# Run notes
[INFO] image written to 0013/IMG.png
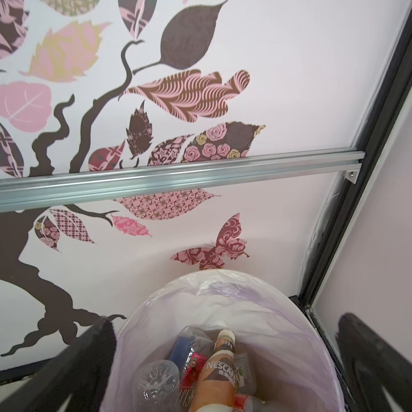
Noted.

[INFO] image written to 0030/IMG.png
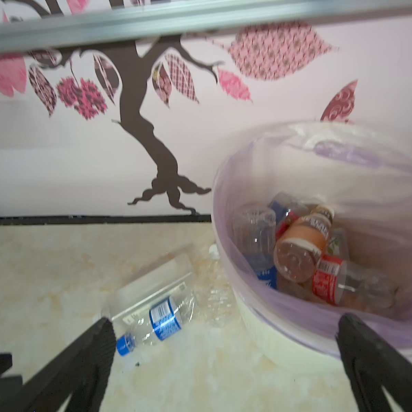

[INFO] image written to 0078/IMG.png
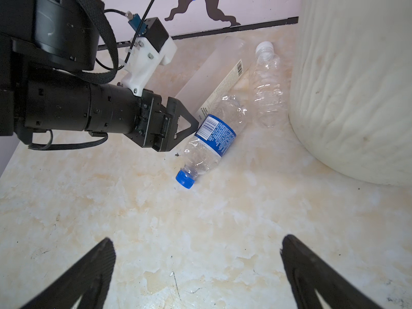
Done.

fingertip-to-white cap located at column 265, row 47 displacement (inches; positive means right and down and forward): (5, -4, 13)
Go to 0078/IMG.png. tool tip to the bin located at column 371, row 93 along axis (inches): 2
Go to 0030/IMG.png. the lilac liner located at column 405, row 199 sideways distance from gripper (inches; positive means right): 9
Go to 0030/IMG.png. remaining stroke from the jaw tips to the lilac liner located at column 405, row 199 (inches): 8
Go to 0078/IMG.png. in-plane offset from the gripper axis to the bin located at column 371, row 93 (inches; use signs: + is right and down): (5, -3)
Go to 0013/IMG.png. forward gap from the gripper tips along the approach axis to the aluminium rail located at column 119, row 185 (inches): 9
